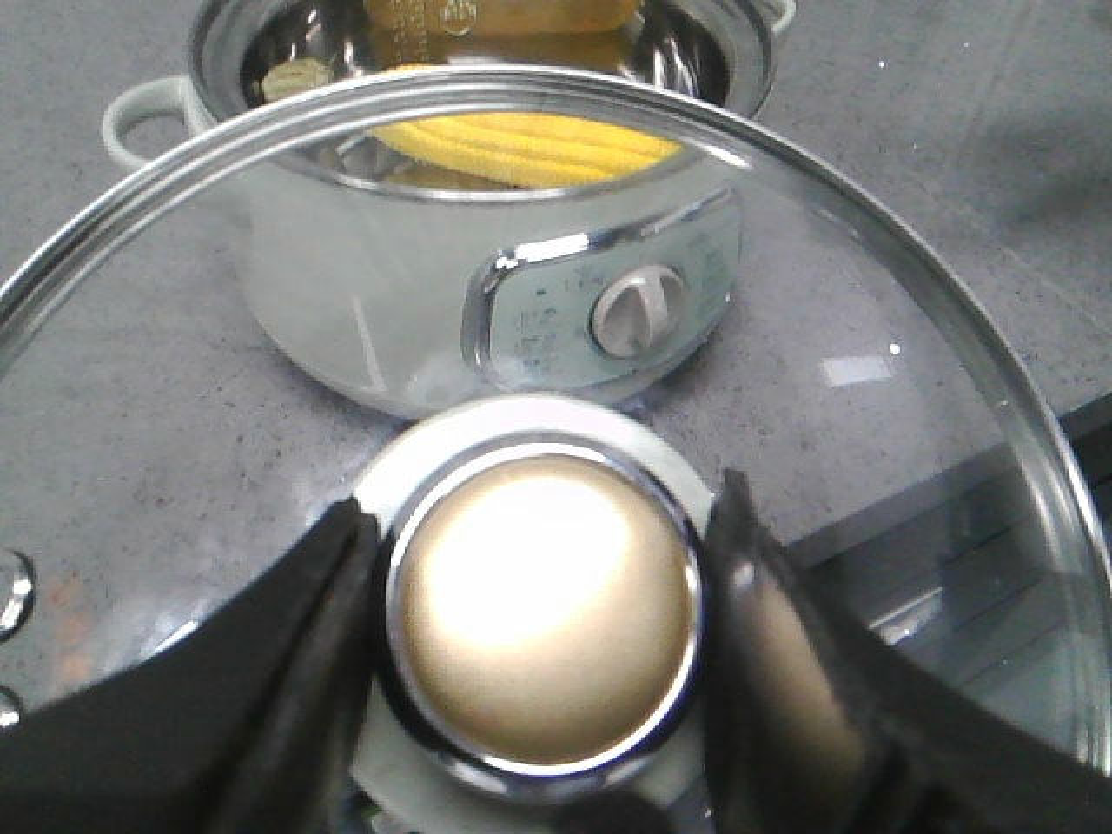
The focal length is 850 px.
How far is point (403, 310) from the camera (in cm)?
31.6
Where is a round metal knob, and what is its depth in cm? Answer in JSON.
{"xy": [638, 308], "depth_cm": 32.8}
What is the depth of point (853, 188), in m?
0.216
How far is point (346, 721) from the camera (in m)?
0.101
